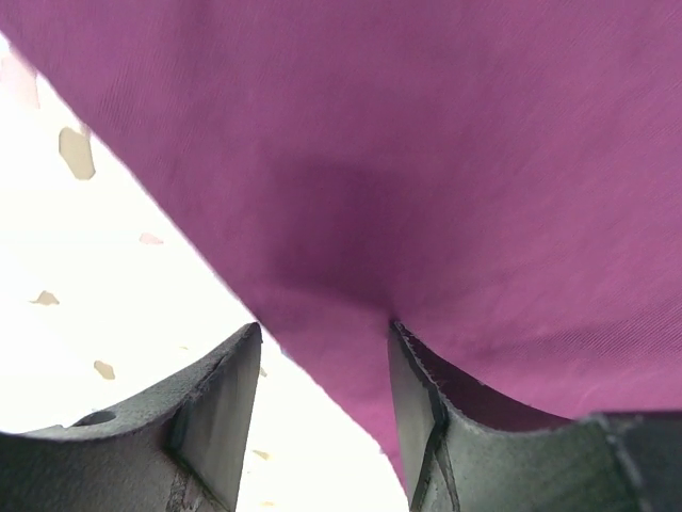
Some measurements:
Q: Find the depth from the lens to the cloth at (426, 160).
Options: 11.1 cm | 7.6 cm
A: 11.1 cm
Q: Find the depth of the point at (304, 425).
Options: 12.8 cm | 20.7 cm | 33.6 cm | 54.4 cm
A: 20.7 cm
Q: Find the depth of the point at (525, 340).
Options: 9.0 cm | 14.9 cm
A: 14.9 cm
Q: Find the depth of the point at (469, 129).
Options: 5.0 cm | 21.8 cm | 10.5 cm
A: 10.5 cm
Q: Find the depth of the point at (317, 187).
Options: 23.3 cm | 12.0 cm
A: 12.0 cm
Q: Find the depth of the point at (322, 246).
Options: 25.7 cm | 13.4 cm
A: 13.4 cm
